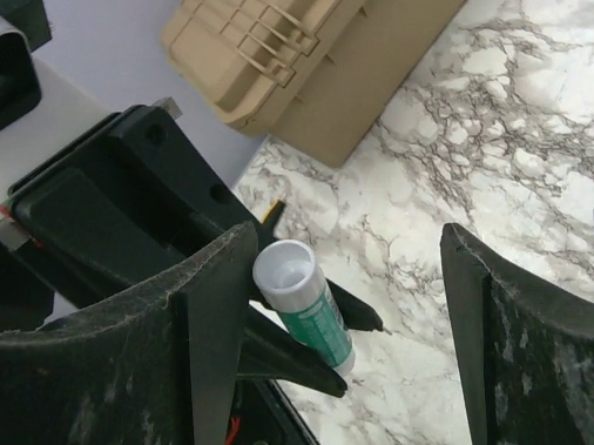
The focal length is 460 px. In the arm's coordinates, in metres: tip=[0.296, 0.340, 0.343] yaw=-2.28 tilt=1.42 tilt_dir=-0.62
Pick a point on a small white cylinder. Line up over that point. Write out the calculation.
Small white cylinder: pixel (287, 274)
Spot straight below the gripper: (565, 357)
Offset right in the picture ~ -0.020 m
Offset up in the picture ~ -0.011 m (measured parallel to the ground, though from here the point appears above the landing spot)
Picture right, in the arm's axes = (cos(yaw), sin(yaw)) = (cos(-2.28), sin(-2.28)) = (-0.651, -0.759)
Picture up, in the arm's axes = (-sin(yaw), cos(yaw)) = (0.759, -0.651)
Move = offset right * picture right + offset up * picture up = -0.020 * (-0.651, -0.759) + (-0.011) * (0.759, -0.651) = (0.005, 0.022) m
New position = tip + move = (0.296, 0.340) + (0.005, 0.022) = (0.301, 0.362) m
Distance to move = sqrt(0.005**2 + 0.022**2) = 0.023 m
Lined up before moving (within 0.02 m)? 0.023 >= 0.02, so no
